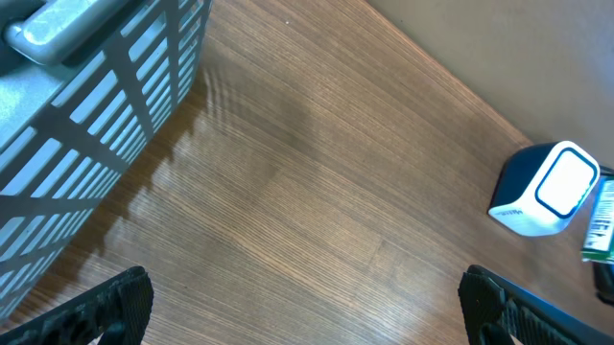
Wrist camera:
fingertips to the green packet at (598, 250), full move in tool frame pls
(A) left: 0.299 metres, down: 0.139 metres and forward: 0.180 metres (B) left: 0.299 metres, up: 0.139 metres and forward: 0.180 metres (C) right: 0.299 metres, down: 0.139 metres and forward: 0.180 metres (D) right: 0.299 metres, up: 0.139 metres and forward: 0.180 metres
(C)

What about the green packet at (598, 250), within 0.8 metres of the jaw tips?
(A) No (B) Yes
(B)

